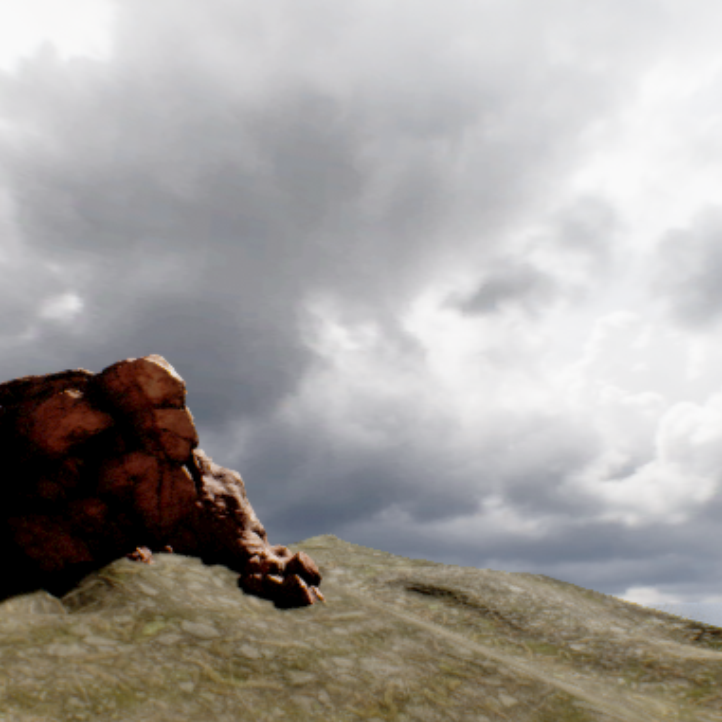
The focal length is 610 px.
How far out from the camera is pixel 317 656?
721 inches

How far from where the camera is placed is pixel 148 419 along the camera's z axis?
25511mm

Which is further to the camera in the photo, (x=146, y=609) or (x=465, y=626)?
(x=465, y=626)

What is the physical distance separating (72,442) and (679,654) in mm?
34003

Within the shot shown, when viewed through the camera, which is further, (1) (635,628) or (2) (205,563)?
(1) (635,628)

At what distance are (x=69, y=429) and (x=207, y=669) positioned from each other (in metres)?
12.1

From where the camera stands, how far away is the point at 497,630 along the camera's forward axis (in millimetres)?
37693

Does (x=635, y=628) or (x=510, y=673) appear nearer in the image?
(x=510, y=673)

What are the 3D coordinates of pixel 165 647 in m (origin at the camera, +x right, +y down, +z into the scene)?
(-5.29, 7.93, 16.80)

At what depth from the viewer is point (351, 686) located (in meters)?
17.0

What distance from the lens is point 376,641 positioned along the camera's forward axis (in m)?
20.5

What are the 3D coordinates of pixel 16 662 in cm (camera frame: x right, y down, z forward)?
(-770, 684, 1395)

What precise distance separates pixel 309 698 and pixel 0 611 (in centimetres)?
881

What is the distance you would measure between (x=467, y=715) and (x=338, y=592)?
363 inches

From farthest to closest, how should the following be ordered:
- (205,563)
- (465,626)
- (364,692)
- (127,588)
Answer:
(465,626) → (205,563) → (127,588) → (364,692)

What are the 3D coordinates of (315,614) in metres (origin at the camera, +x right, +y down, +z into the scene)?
(-1.57, 9.26, 21.82)

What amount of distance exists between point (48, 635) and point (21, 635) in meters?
0.62

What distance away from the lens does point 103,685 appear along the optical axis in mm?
14081

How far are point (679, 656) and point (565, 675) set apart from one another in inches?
333

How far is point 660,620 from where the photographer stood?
176ft

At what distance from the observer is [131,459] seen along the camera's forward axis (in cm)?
2446

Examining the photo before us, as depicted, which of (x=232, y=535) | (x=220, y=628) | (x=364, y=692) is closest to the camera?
(x=364, y=692)

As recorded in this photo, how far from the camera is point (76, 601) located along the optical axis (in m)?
18.9
